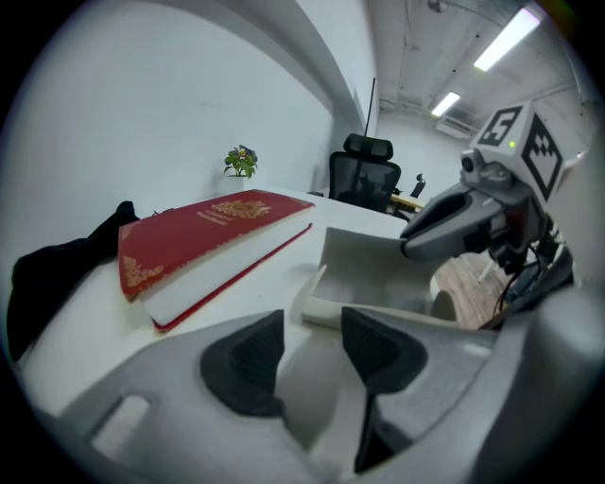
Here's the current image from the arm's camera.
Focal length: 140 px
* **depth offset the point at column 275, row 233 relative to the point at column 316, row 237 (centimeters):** -6.4
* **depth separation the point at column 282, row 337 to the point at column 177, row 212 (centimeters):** 7.5
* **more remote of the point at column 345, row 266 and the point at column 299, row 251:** point at column 299, row 251
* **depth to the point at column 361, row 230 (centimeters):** 30.0
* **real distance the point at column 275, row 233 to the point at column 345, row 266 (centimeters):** 9.6
